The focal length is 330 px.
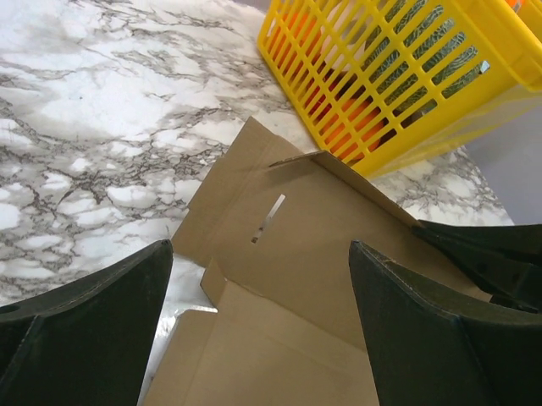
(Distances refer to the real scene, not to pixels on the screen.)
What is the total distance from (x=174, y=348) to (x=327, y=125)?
0.31 metres

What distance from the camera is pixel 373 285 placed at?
116mm

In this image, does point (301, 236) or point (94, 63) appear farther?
point (94, 63)

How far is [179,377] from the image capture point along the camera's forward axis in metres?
0.24

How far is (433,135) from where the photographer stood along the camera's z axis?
1.068ft

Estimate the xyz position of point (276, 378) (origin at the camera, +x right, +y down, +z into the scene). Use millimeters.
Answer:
(3, 142, 273)

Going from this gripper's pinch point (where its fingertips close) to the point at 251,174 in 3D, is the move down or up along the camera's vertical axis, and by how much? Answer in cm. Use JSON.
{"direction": "up", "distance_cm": 4.5}

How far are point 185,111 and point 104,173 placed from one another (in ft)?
0.40

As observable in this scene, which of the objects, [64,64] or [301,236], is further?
[64,64]

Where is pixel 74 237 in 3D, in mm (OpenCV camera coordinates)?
(-149, 23, 247)

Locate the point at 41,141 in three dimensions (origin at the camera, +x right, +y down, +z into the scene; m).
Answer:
(-0.188, -0.053, 0.267)

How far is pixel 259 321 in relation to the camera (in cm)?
29.0

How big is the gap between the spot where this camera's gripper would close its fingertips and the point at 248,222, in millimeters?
130

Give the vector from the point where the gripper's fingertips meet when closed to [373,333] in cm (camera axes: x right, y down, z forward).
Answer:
(4.2, 2.6, -3.2)

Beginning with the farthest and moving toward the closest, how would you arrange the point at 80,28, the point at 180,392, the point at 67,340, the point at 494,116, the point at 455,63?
the point at 494,116
the point at 80,28
the point at 455,63
the point at 180,392
the point at 67,340

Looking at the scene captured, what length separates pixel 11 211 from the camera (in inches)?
9.18

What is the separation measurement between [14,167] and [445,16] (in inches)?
14.37

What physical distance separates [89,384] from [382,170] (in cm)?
38.0

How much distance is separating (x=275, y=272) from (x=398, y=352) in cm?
20.5

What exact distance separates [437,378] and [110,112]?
1.088ft

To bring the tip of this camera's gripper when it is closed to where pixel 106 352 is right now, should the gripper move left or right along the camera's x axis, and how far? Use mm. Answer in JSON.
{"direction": "left", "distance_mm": 41}

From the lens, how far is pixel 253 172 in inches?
10.42

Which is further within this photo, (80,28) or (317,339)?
(80,28)

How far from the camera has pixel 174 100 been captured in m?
0.36

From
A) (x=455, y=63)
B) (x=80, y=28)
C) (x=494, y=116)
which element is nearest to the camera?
(x=455, y=63)

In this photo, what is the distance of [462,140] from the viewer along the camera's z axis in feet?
1.77

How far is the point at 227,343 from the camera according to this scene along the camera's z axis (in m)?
0.27
